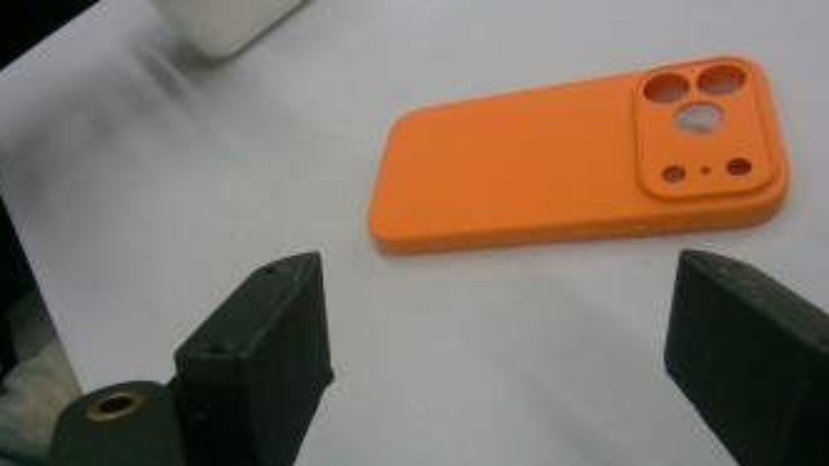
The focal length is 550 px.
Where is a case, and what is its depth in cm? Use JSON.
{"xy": [557, 156], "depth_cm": 20.9}
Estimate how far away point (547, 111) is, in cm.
22.4
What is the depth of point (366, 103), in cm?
28.3
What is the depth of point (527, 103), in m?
0.230
